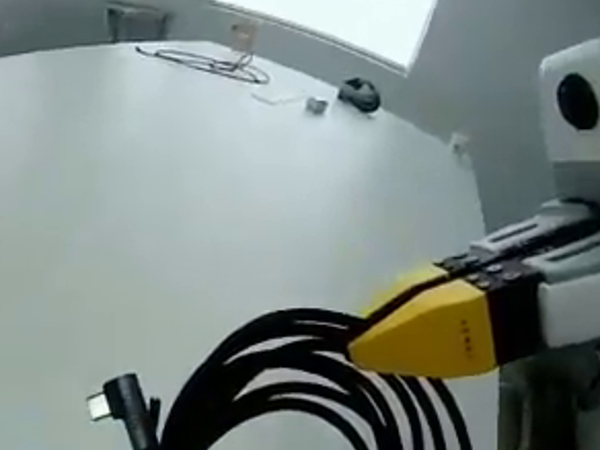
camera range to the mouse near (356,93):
1.4 metres
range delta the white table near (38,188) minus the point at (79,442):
0.2 metres
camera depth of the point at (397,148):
1.1 metres
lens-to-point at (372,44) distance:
2.0 metres
